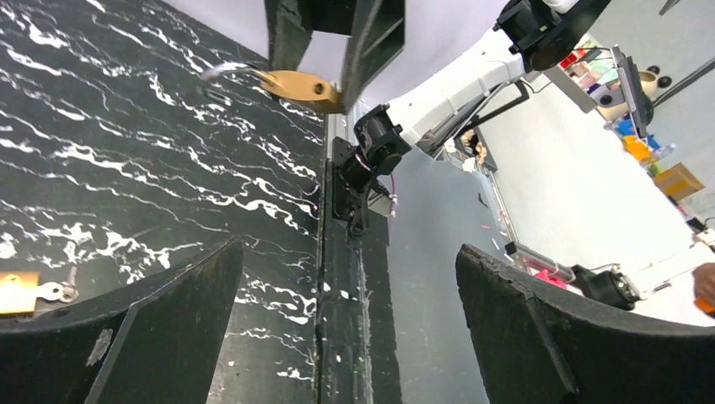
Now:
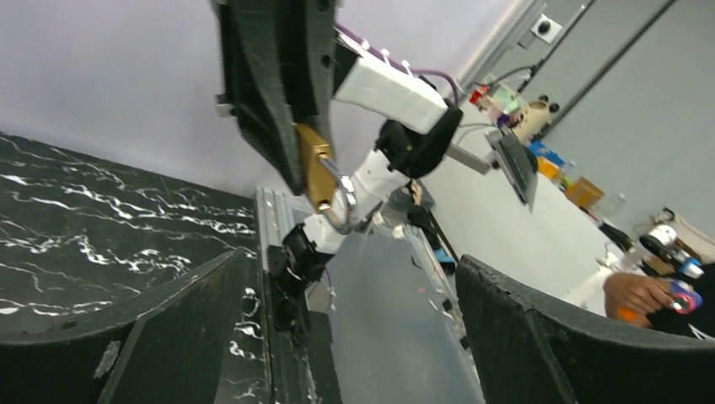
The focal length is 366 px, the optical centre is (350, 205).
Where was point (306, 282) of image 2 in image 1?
[375, 174]
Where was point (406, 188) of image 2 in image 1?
[470, 147]
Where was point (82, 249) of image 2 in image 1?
[151, 85]
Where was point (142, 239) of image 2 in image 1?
[211, 93]
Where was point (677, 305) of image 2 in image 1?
out of view
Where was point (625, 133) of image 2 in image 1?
out of view
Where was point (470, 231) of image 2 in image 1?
[531, 204]
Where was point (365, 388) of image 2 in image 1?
[416, 298]
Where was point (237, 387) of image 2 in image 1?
[287, 255]
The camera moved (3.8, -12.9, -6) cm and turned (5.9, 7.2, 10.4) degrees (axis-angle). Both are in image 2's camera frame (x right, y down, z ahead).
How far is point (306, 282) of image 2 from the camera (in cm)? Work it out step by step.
Same point in image 1: (375, 174)
Lens distortion: small
With the camera's turn undone = (375, 174) rotated by (-5.9, -7.2, -10.4) degrees = (327, 212)
Disparity in y = 212 - 282 = -70 px
Pixels from centre = 212 - 205 = 7 px
Depth = (focal length * move down - pixels from centre * move ahead) / disparity = (366 * (-12.9) - 7 * (-6)) / (-70) = (-4721.4 - (-42)) / (-70) = -4679.4 / (-70) = 66.8 cm
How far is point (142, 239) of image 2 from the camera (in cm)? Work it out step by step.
Same point in image 1: (211, 93)
Lens distortion: small
With the camera's turn undone = (211, 93) rotated by (-5.9, -7.2, -10.4) degrees = (144, 159)
Disparity in y = 159 - 239 = -80 px
Pixels from centre = 159 - 205 = -46 px
Depth = (focal length * move down - pixels from centre * move ahead) / disparity = (366 * (-12.9) - (-46) * (-6)) / (-80) = (-4721.4 - 276) / (-80) = -4997.4 / (-80) = 62.5 cm
